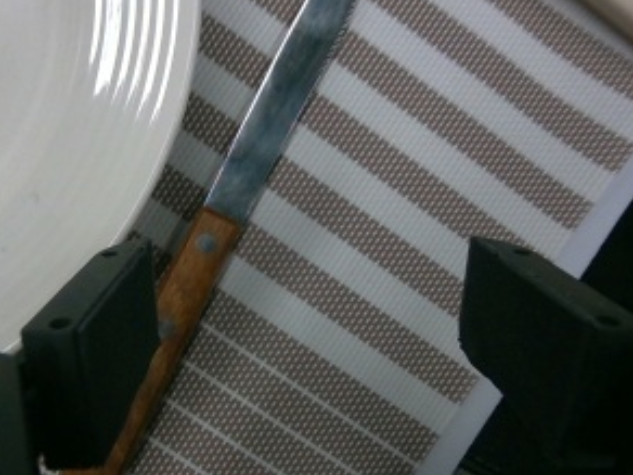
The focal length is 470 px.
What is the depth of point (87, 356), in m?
0.07
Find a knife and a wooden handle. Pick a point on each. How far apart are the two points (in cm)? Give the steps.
Knife: at (302, 55), depth ≈ 15.3 cm
Wooden handle: at (198, 265), depth ≈ 14.6 cm
Offset across the image ≈ 7.5 cm
Depth offset = 15.3 - 14.6 = 0.7 cm
Total distance = sqrt(offset across the image^2 + depth offset^2) = sqrt(7.5^2 + 0.7^2) = 7.5 cm
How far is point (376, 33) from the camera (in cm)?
15.7
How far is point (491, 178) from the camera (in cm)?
16.0
